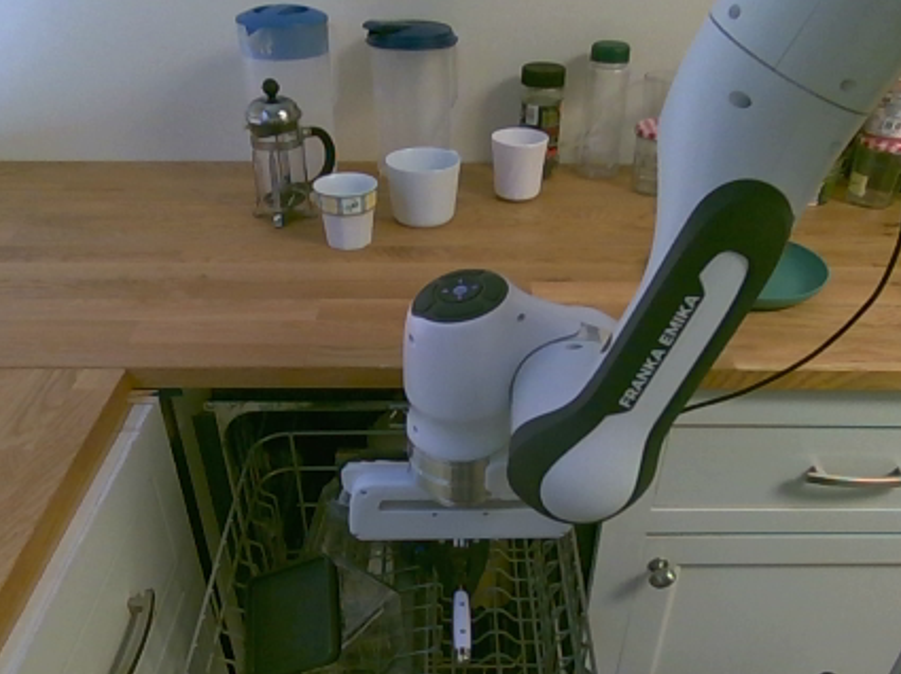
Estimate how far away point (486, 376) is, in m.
0.611
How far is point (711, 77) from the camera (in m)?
0.472
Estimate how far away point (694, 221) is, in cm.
47.6
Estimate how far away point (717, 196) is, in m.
0.469
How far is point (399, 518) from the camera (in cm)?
74.5
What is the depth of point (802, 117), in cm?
45.9
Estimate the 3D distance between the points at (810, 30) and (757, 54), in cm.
3.3
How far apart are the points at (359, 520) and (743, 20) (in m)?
0.475
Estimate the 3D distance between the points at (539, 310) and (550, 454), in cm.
12.1
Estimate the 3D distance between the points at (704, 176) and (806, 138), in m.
0.057
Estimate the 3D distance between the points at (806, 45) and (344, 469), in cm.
45.5
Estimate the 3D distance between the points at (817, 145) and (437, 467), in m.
0.343
